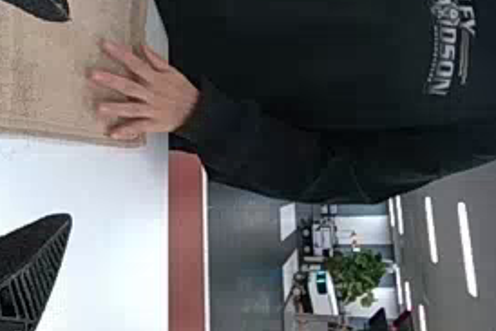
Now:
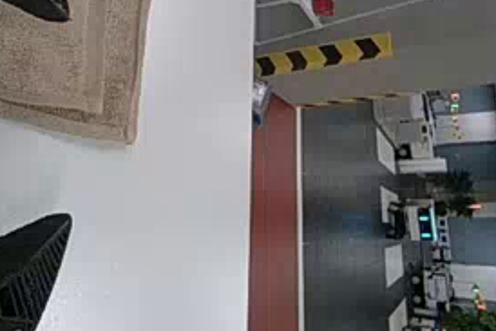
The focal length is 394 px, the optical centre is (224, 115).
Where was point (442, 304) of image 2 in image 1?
[327, 251]
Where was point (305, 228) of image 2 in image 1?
[209, 194]
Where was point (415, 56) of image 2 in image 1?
hidden
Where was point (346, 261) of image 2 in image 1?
[246, 220]
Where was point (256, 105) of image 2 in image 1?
hidden
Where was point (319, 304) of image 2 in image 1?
[222, 259]
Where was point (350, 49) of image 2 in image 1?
hidden
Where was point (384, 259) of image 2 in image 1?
[279, 216]
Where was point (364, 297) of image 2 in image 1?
[261, 250]
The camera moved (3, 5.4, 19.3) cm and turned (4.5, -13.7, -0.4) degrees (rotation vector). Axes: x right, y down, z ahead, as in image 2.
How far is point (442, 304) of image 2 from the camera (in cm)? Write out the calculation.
Same point in image 1: (327, 251)
Lens distortion: small
Corrected for the turn = (327, 251) rotated by (-4.5, 13.7, 0.4) degrees = (441, 304)
Shift in x = 441 - 442 = -1 px, too small to triangulate
Depth by eye ≈ 798.4 cm
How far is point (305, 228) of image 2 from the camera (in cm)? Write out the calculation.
Same point in image 1: (209, 194)
Lens distortion: small
Corrected for the turn = (209, 194) rotated by (-4.5, 13.7, 0.4) degrees = (304, 229)
Shift in x = 304 - 305 = -1 px, too small to triangulate
Depth by eye ≈ 296.1 cm
